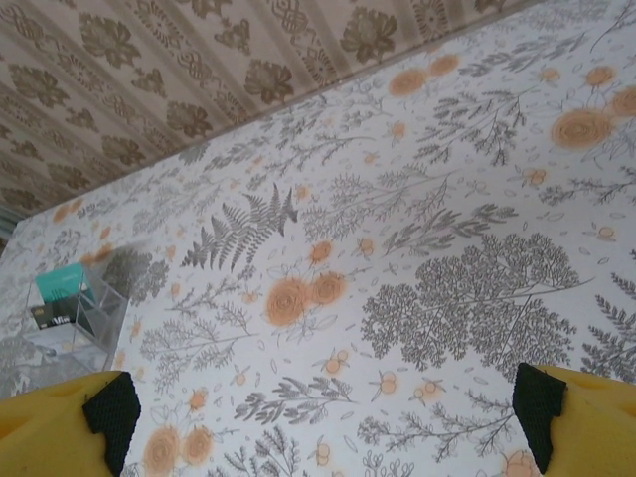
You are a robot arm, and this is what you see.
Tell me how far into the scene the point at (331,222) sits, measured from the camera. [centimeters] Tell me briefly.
37.7 cm from the camera.

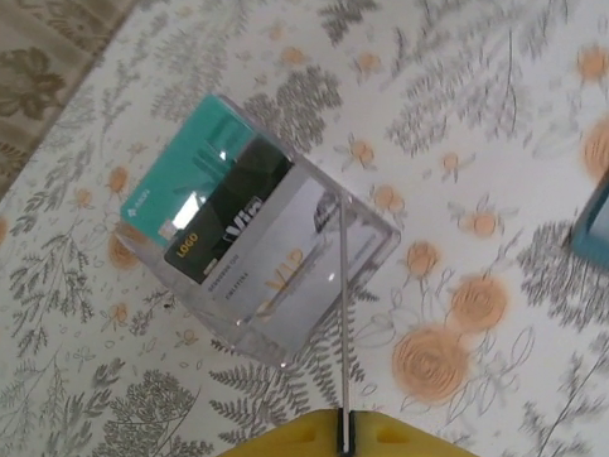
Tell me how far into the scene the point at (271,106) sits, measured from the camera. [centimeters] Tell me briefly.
34.8 cm from the camera.

